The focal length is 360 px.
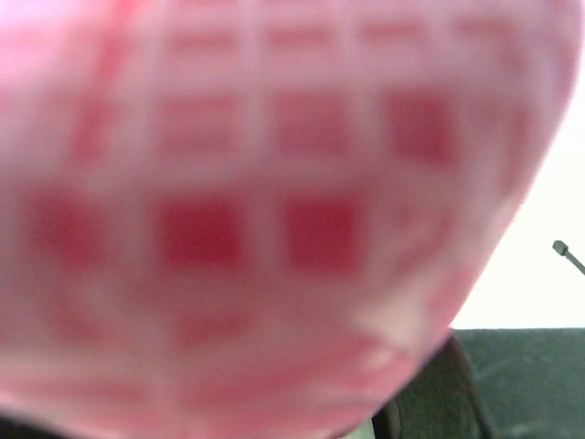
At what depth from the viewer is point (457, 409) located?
0.031 m

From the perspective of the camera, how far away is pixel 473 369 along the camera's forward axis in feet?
0.104

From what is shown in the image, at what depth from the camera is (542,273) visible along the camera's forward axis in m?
0.470

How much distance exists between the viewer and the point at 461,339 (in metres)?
0.034

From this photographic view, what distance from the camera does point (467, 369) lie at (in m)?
0.032

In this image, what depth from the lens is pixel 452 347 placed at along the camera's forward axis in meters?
0.034

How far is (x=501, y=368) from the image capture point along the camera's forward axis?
1.26 inches

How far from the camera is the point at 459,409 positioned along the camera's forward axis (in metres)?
0.031

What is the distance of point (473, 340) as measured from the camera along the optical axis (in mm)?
33
